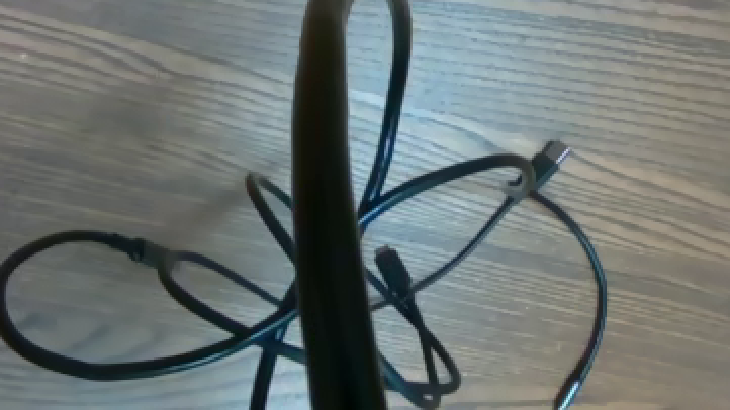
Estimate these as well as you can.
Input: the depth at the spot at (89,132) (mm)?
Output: Its depth is about 378 millimetres.
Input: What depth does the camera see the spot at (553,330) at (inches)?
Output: Somewhere near 17.2 inches.
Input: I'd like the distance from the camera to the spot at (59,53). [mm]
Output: Looks like 372 millimetres.
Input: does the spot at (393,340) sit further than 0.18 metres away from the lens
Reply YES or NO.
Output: YES
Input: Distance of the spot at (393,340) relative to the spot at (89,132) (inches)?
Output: The distance is about 8.5 inches.
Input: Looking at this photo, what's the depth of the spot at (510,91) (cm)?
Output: Somewhere near 41.6 centimetres.
